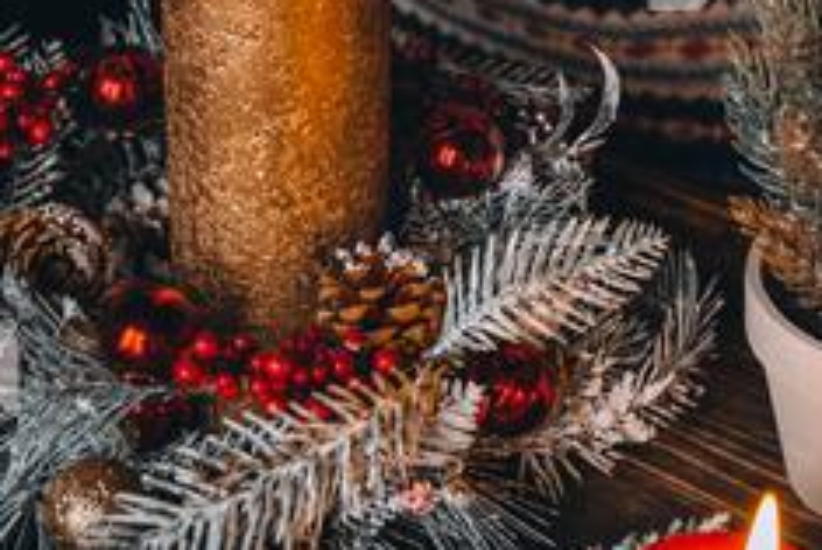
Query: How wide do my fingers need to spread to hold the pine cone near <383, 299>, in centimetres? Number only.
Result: 3.7
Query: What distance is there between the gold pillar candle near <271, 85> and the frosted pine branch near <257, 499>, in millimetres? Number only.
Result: 120
